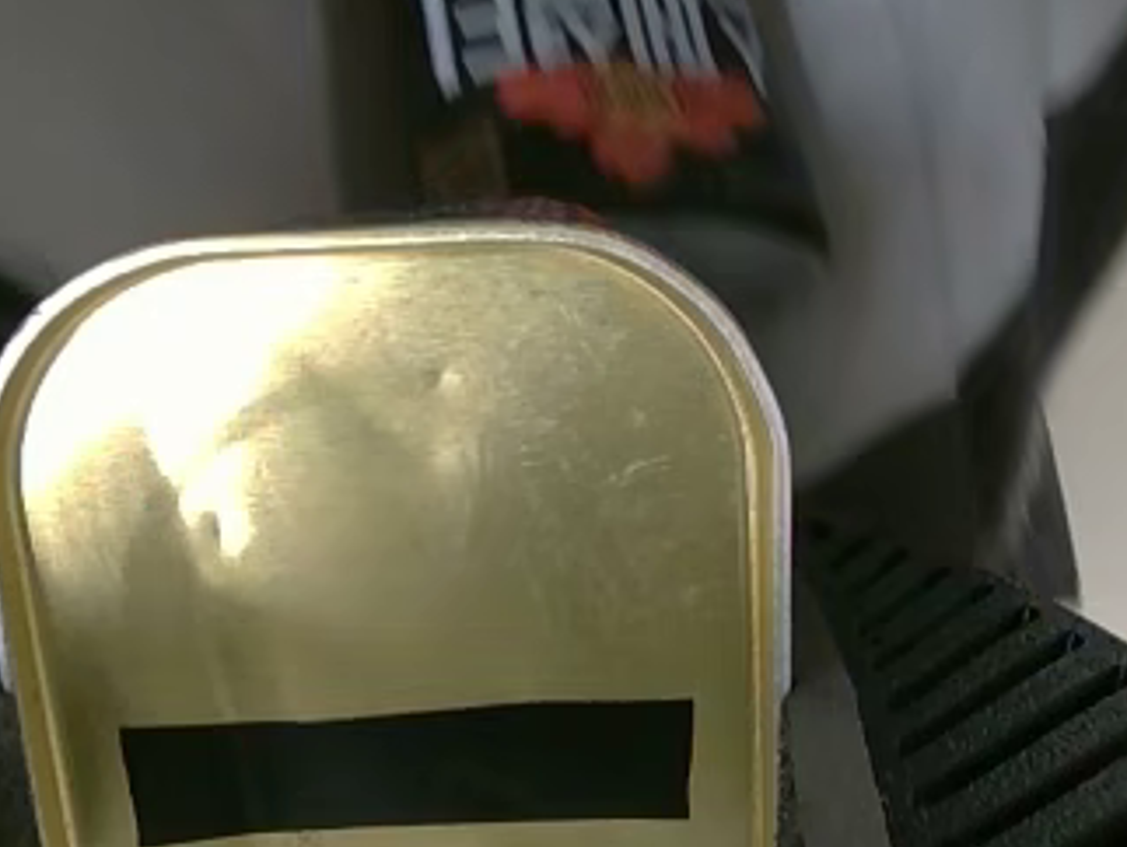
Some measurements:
Length of the black strip at (x=547, y=761) (longest side)? [millimetres]
=> 39 mm
What's the straight distance from the black strip at (x=547, y=761) over to the tin at (x=386, y=533)? [millimetres]
=> 20 mm
